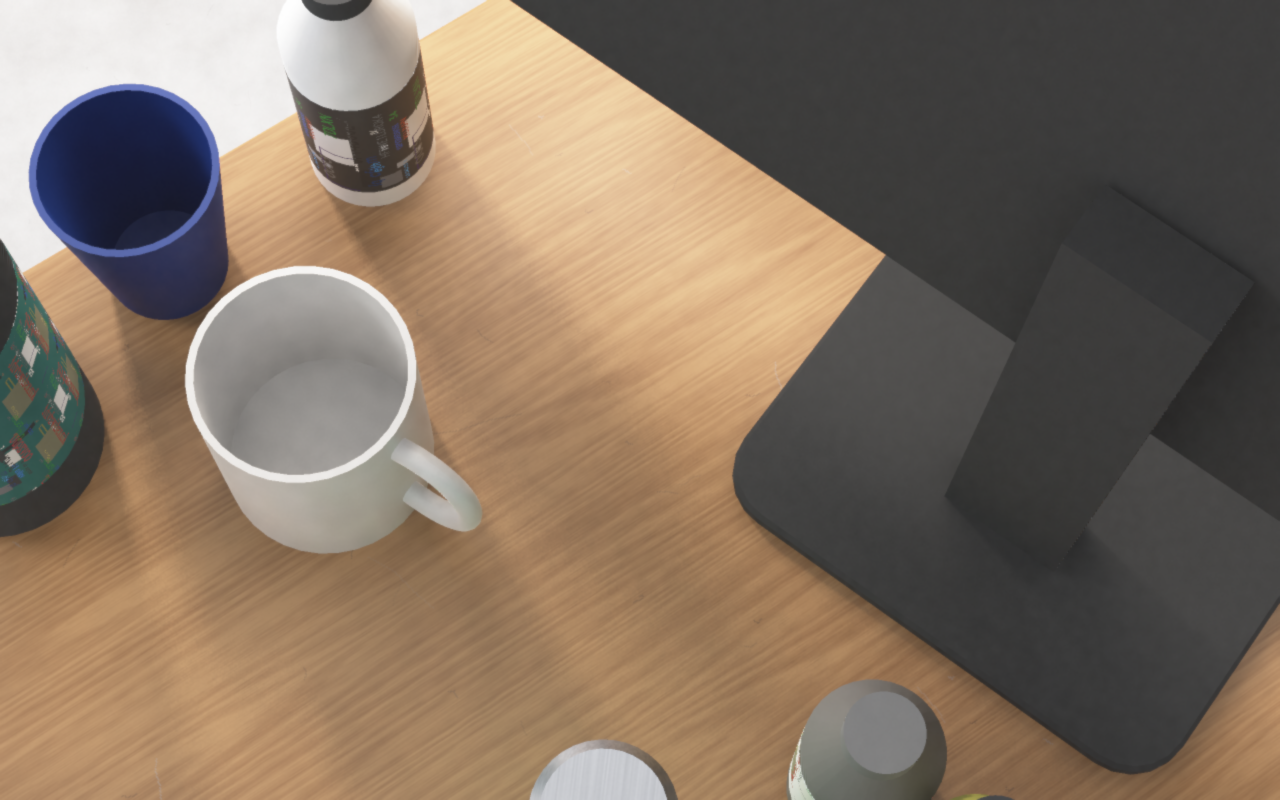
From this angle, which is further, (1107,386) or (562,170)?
(562,170)

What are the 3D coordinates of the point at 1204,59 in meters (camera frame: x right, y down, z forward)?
(0.156, -0.094, 0.644)

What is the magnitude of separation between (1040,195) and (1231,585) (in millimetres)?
271

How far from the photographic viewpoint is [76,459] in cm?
96.2

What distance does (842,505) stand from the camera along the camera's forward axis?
97.9cm

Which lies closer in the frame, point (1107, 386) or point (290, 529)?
point (1107, 386)

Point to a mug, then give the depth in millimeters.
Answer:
(317, 410), 996 millimeters

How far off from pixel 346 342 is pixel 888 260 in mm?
237

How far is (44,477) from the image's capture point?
3.095 feet

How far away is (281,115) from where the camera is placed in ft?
6.21

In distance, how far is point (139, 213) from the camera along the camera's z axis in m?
1.02

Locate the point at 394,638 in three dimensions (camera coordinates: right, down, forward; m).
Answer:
(-0.102, 0.099, 0.968)

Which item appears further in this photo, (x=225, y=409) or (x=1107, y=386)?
(x=225, y=409)

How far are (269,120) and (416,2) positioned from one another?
0.520ft

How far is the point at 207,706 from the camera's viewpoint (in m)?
0.96

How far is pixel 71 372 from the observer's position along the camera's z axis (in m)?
0.94

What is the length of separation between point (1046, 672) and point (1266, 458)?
172mm

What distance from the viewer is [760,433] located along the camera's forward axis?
0.99 m
